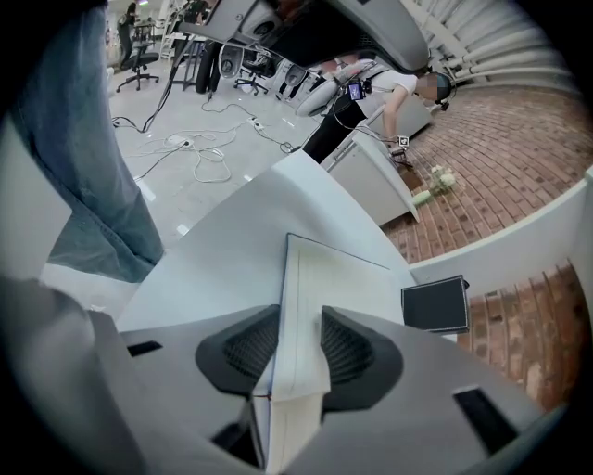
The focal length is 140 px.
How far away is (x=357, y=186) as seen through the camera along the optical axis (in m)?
0.714

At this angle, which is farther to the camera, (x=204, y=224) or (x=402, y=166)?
(x=402, y=166)

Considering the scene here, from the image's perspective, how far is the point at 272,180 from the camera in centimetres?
15.9

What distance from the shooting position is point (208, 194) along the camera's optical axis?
0.724 m

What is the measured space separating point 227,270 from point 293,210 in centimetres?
9.5

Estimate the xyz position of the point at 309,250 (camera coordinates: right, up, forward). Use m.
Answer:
(0.011, -0.013, 0.147)

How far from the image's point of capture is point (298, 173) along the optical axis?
0.616ft

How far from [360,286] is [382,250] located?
0.344 ft

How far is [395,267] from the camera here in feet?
0.791

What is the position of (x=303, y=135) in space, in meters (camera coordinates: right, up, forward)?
(0.061, 1.263, 1.515)

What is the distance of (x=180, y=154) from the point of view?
68.7 cm

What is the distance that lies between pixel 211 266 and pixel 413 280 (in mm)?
407

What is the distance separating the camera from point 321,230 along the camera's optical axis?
169 mm

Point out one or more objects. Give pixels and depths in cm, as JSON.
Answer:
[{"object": "book", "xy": [325, 274], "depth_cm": 14.7}]

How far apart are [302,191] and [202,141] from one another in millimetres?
1153

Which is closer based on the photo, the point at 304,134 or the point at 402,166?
the point at 402,166

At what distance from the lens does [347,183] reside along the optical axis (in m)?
0.729

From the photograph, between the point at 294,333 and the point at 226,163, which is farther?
the point at 226,163
